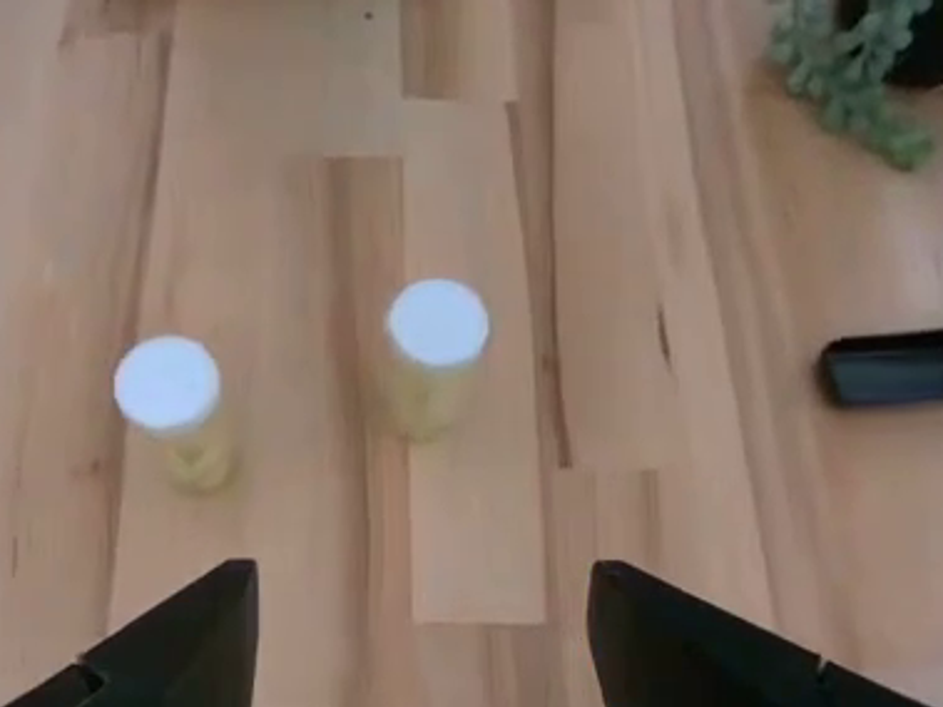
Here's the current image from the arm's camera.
If a robot that mixes up left and right were told to grab the one on the right in this view, which of the white round cap at pixel 439,322 or the white-capped bottle at pixel 167,374 would it grab?
A) the white round cap
B) the white-capped bottle
B) the white-capped bottle
Between the white round cap at pixel 439,322 and the white-capped bottle at pixel 167,374, which has the larger pixel column number, counting from the image's left edge: the white round cap at pixel 439,322 or the white-capped bottle at pixel 167,374?
A) the white round cap
B) the white-capped bottle
A) the white round cap
